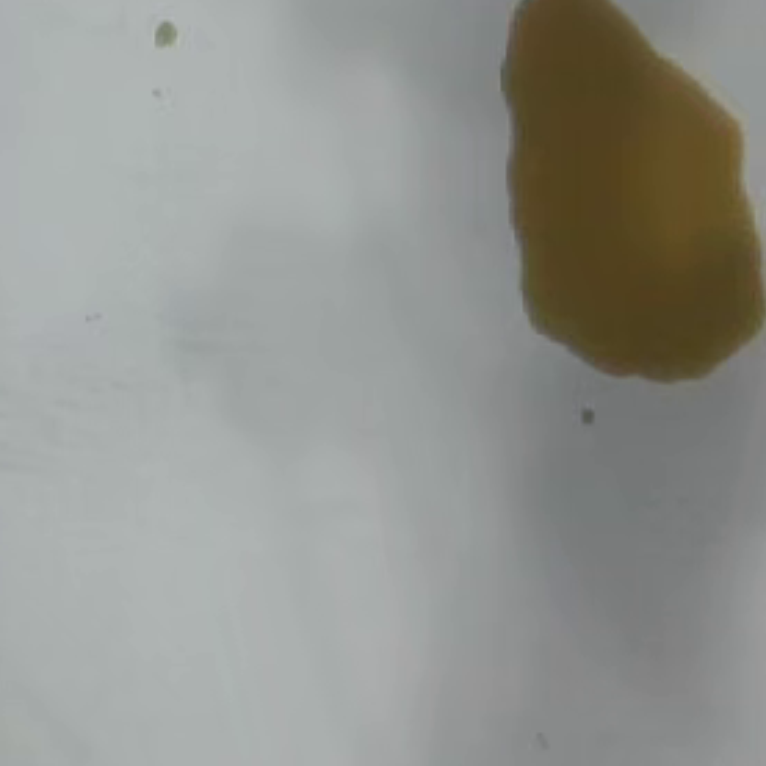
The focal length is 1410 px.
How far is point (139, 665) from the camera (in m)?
0.436
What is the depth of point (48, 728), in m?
0.458
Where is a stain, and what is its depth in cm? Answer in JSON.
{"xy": [629, 203], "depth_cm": 33.9}
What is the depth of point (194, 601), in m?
0.423
